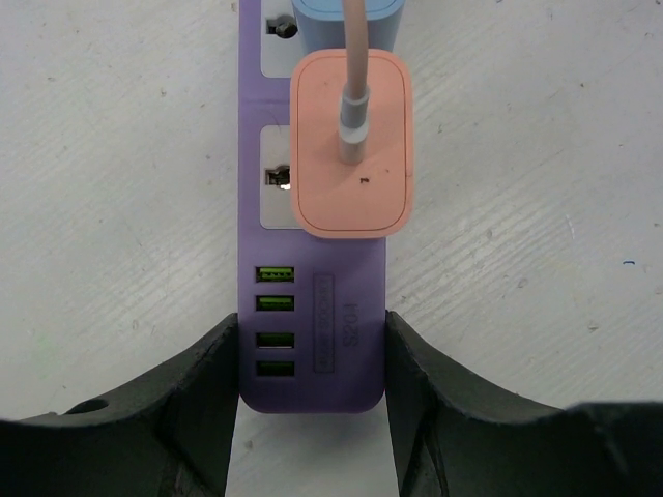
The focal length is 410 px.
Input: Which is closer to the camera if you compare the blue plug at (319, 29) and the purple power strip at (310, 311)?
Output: The blue plug.
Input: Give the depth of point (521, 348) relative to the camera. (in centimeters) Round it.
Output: About 17 centimeters.
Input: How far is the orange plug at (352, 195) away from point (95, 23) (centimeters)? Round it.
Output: About 14 centimeters.
